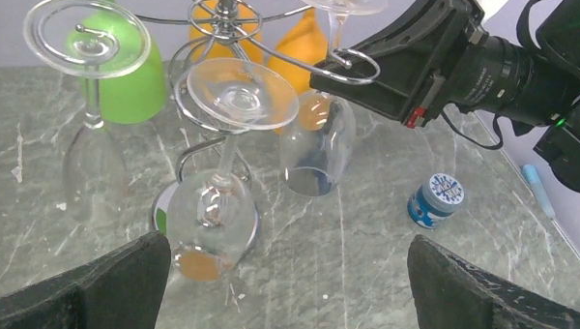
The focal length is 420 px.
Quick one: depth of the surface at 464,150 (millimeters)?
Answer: 800
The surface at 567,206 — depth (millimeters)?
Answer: 766
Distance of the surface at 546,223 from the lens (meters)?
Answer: 0.733
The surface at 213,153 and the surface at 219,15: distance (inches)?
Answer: 13.2
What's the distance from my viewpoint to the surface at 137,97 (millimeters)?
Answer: 400
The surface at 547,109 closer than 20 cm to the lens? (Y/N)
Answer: N
